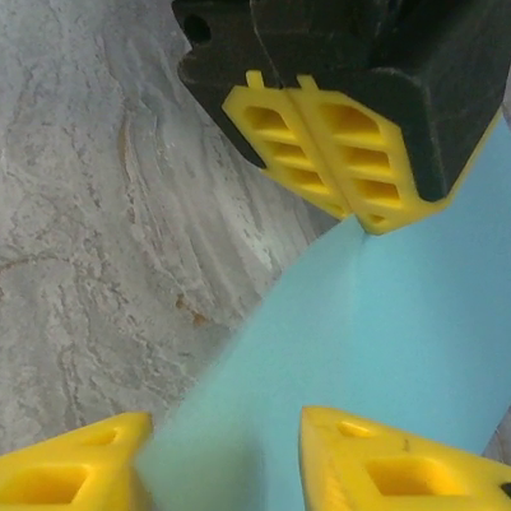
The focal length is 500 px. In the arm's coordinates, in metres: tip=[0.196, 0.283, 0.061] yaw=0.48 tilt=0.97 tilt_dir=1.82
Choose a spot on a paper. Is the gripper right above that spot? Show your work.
Paper: pixel (424, 347)
Going straight down, the gripper lands at: (173, 457)
Error right in the picture ≈ 0.076 m
Error up in the picture ≈ 0.031 m
Picture right, in the arm's axes = (cos(yaw), sin(yaw)) = (cos(0.48), sin(0.48)) = (0.887, 0.462)
Picture up, in the arm's axes = (-sin(yaw), cos(yaw)) = (-0.462, 0.887)
Move = error right * picture right + error up * picture up = 0.076 * (0.887, 0.462) + 0.031 * (-0.462, 0.887) = (0.053, 0.063) m
Target = tip + move = (0.196, 0.283) + (0.053, 0.063) = (0.249, 0.346) m
Distance to move = sqrt(0.053^2 + 0.063^2) = 0.082 m
Lined up (within 0.02 m)? 0.082 >= 0.02, so no
